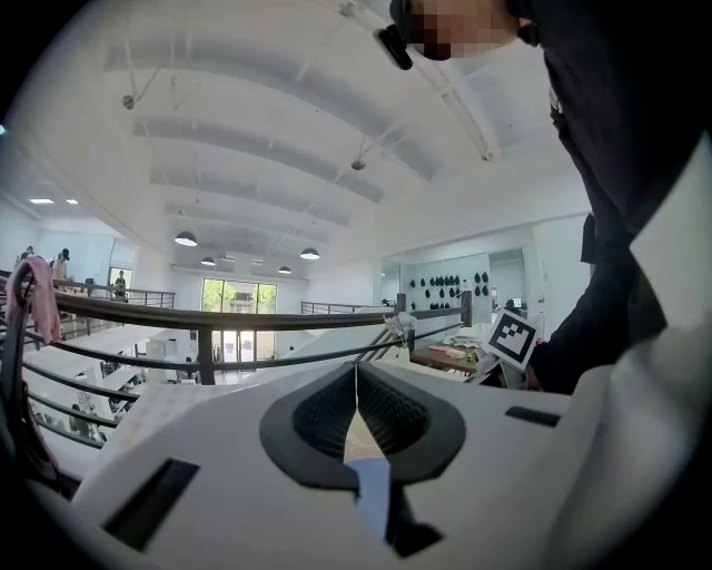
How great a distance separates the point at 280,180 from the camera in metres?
3.340

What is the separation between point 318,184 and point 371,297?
314.1 centimetres

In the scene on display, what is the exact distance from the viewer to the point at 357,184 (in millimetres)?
3531

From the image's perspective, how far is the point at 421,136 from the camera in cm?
210.0

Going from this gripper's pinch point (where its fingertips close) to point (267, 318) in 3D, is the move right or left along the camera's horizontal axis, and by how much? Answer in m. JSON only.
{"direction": "left", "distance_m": 0.406}

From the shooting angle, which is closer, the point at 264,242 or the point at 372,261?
the point at 372,261

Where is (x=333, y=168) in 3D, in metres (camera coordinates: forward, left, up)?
(3.085, 0.431, 2.328)

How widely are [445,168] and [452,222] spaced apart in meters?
1.159

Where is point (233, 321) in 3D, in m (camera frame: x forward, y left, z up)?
(0.621, 0.519, -0.173)

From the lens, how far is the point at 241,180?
10.319ft

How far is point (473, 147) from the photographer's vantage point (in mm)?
1986

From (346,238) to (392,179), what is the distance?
93.82 inches

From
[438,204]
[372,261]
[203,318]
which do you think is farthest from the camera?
[372,261]

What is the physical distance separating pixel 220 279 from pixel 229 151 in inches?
197.41

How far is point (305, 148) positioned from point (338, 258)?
3.442 m

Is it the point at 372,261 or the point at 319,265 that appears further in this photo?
the point at 319,265

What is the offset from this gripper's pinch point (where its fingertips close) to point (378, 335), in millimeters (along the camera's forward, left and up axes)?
(2984, -463, -990)

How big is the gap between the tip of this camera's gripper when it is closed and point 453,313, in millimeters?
2266

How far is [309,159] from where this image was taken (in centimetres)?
282.9

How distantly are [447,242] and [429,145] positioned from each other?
68.05 inches

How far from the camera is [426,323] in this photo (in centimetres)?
411.8

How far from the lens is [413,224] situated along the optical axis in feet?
10.851

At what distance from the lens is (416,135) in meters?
2.090

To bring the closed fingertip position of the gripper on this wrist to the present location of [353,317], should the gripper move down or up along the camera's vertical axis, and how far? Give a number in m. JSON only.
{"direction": "down", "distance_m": 0.170}

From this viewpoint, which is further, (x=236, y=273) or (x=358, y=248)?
(x=236, y=273)

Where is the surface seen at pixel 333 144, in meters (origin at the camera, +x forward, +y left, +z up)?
(2.450, 0.365, 2.397)

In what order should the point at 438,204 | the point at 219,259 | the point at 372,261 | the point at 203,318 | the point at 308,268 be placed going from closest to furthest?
the point at 203,318
the point at 438,204
the point at 372,261
the point at 219,259
the point at 308,268
